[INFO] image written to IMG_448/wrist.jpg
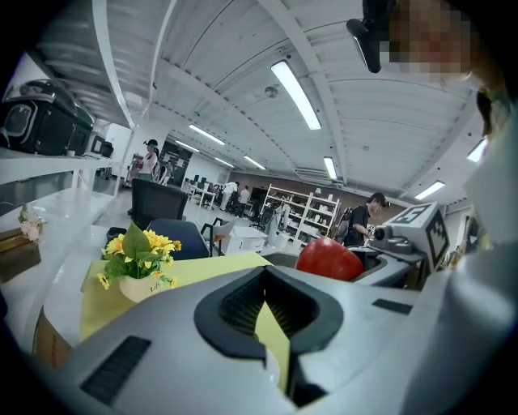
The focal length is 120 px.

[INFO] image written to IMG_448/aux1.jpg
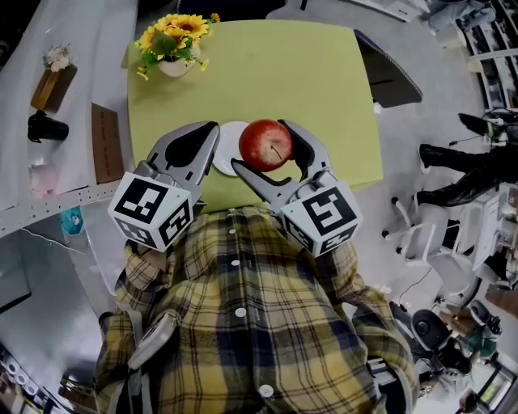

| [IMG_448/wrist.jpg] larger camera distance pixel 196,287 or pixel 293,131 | pixel 293,131 |
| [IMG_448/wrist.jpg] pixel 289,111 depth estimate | 2.0 metres |
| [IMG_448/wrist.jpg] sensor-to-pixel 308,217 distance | 4.3 metres |
